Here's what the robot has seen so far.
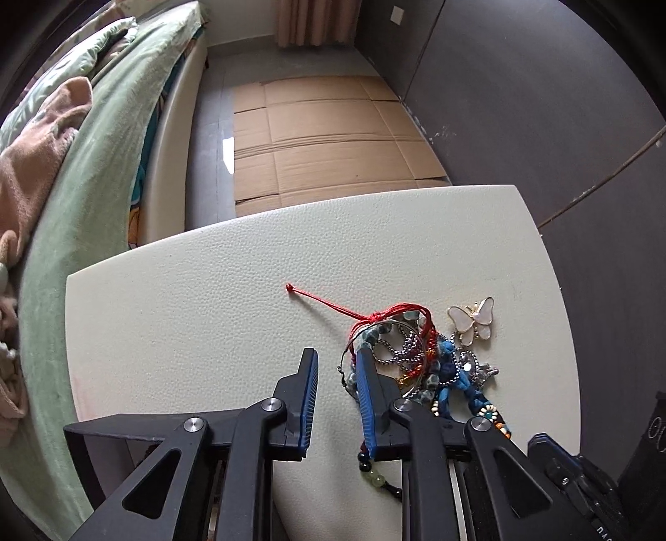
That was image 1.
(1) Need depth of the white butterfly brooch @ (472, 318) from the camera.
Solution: 6.0 inches.
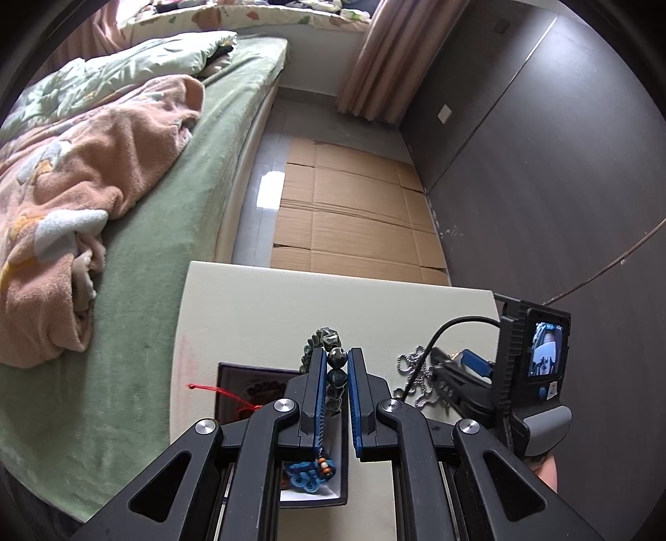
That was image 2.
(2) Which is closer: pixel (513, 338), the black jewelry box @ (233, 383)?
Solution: Pixel (513, 338).
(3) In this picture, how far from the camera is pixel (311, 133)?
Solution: 44.6 inches.
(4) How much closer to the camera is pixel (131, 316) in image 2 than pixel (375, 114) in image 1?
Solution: 23.0 inches.
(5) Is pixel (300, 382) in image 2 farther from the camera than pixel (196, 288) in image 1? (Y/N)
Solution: N.
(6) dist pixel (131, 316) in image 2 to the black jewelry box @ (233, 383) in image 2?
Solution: 5.6 inches.
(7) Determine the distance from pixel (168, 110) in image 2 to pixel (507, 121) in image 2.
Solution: 39.0 inches.
